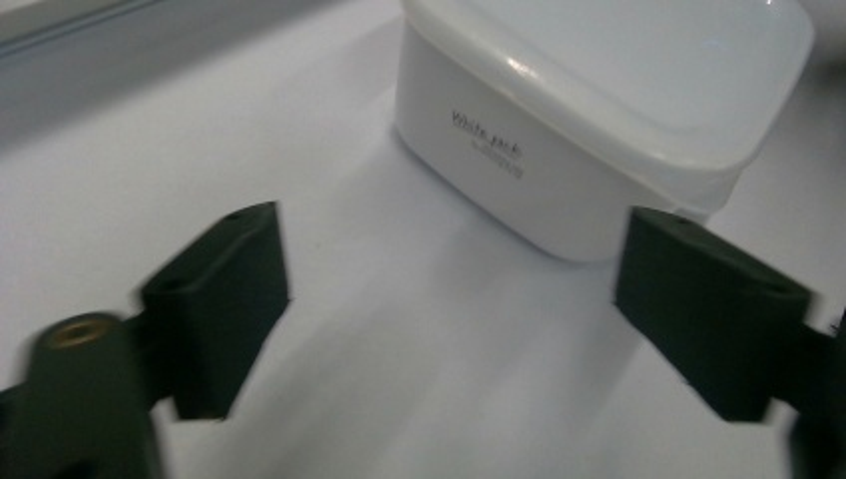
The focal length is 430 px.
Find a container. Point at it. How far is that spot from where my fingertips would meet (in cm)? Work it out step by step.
Where the fingertips would meet: pixel (461, 247), depth ≈ 11.2 cm
Container: pixel (585, 108), depth ≈ 10.7 cm
Ahead = object depth − fingertip depth = 10.7 − 11.2 = -0.5 cm
Right of the fingertips ≈ 3.0 cm
Down from the fingertips ≈ -3.4 cm
Straight-line distance = √(ahead² + right² + down²) = √((-0.5)² + 3.0² + (-3.4)²) = 4.6 cm
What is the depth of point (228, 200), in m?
0.15
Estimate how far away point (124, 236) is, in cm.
13.8
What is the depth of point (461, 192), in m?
0.16
